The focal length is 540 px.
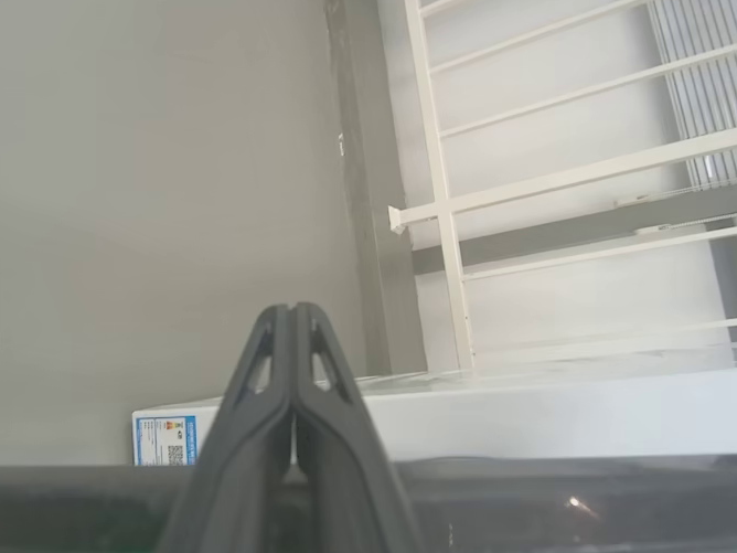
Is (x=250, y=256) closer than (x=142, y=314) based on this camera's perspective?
No

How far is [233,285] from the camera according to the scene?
0.879 meters

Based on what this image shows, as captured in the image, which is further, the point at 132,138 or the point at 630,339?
the point at 630,339

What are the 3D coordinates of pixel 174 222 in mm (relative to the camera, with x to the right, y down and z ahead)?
(-288, -78, 778)

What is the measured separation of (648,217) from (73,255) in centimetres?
119.2

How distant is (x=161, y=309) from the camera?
73.5 cm

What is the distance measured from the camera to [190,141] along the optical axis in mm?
830

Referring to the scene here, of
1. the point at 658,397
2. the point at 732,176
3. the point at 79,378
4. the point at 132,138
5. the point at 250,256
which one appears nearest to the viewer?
the point at 658,397

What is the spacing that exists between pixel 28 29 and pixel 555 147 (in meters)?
1.167

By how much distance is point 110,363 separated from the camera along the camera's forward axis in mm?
655

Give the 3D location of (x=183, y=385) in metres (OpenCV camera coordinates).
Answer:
(-0.259, 0.156, 0.754)

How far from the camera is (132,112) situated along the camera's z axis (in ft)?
2.404

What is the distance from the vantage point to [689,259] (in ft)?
4.131

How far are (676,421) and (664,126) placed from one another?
1.038m

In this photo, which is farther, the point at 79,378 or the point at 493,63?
the point at 493,63

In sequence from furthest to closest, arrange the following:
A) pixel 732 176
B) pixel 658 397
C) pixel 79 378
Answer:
pixel 732 176
pixel 79 378
pixel 658 397

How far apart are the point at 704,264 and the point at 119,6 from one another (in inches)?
49.80

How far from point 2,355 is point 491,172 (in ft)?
3.879

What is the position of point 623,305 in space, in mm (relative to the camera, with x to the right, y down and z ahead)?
(579, 64, 1312)

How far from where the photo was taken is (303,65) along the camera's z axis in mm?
1211

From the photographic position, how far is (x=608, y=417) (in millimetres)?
464

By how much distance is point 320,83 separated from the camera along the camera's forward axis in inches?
50.05

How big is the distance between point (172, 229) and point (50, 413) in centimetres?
30.2
